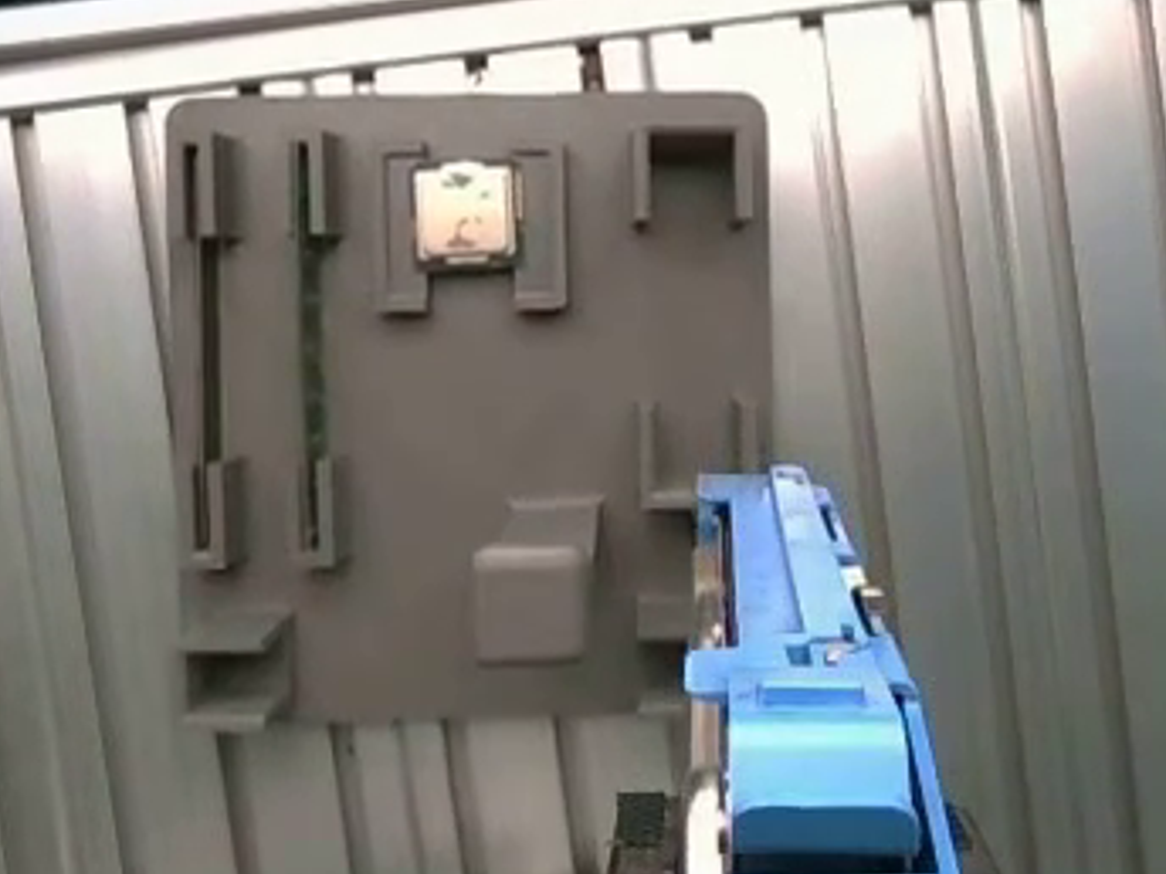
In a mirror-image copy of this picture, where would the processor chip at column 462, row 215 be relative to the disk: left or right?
right
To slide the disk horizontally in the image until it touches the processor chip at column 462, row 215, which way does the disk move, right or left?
left
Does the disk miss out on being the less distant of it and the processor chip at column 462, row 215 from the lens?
no
